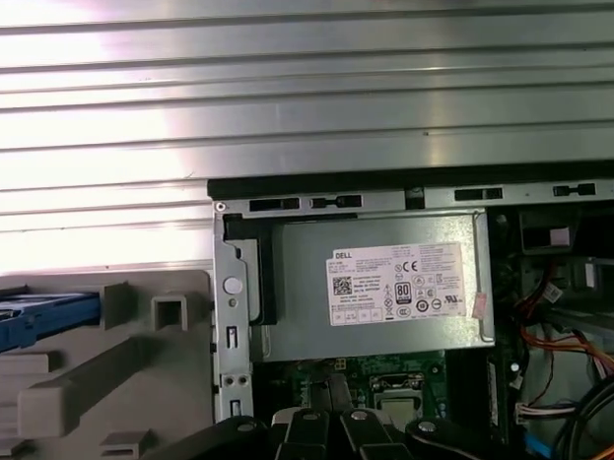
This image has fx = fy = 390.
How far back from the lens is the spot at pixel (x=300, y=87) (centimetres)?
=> 38.3 centimetres.
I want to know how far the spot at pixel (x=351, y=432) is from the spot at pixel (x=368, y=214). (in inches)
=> 5.2 inches.
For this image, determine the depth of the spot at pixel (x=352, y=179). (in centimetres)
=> 20.9 centimetres.
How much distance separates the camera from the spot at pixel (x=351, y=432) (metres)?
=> 0.100 metres.
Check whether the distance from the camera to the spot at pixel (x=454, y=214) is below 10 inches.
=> Yes.
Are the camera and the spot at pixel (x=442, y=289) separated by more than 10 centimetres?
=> Yes.
